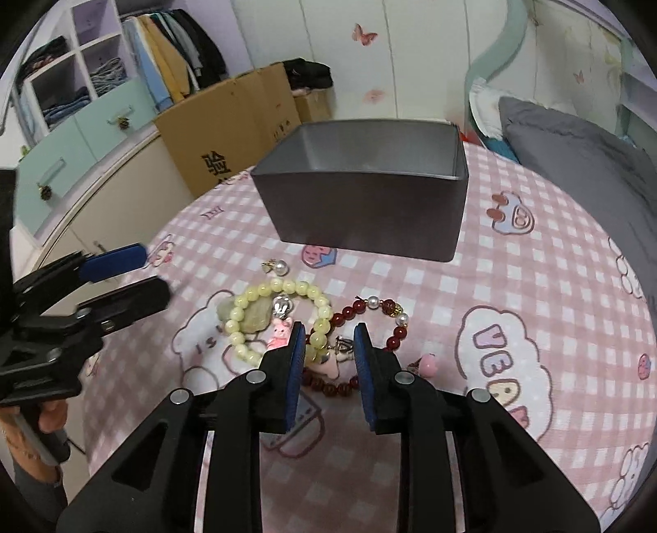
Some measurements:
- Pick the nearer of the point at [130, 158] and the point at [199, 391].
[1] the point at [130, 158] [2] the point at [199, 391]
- [2] the point at [199, 391]
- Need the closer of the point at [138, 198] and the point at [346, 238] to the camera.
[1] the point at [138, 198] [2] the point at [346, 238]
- [2] the point at [346, 238]
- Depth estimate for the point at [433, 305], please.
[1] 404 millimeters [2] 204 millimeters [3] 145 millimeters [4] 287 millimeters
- [3] 145 millimeters
